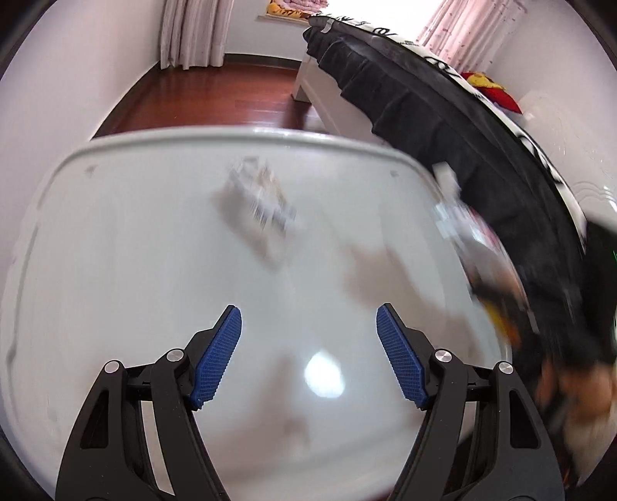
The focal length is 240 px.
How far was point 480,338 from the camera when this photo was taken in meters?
0.225

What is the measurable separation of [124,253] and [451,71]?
594 millimetres

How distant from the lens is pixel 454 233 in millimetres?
158

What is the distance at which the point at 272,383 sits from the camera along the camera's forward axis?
5.98 inches

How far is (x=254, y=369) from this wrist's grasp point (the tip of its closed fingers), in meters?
0.069

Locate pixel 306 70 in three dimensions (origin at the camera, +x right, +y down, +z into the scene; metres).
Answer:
(-0.019, -0.951, 0.986)

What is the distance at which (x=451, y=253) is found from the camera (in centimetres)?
28.9

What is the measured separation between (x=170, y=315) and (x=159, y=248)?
6.1cm

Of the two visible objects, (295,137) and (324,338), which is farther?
(295,137)

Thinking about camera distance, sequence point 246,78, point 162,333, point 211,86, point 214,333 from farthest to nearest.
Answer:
point 246,78
point 211,86
point 162,333
point 214,333

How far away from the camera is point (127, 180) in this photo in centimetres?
20.0

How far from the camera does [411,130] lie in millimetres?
415

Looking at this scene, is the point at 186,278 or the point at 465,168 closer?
the point at 186,278

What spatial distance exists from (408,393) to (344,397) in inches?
4.24

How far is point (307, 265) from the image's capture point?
0.214 meters

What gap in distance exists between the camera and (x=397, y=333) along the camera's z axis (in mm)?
89

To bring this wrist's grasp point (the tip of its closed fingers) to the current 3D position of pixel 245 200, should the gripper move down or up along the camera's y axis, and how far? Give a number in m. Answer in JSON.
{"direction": "up", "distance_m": 0.086}

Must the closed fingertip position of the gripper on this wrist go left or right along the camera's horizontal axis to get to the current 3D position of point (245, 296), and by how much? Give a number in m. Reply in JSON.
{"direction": "left", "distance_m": 0.051}

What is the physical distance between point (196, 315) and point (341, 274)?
0.132m

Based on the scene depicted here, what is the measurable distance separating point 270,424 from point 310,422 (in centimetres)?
2.9

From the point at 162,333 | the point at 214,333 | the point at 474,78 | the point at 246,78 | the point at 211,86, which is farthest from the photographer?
the point at 474,78

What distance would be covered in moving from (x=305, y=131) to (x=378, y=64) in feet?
1.902

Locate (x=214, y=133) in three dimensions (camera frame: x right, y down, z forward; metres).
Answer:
(-0.126, -0.155, 0.270)

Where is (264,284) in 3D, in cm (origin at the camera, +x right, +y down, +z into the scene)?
(-3.8, 2.8, 19.3)

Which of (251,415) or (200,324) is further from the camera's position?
(200,324)

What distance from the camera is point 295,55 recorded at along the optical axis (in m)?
1.392

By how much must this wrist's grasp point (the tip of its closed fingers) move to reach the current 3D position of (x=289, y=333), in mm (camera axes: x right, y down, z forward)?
(-16, 29, 46)
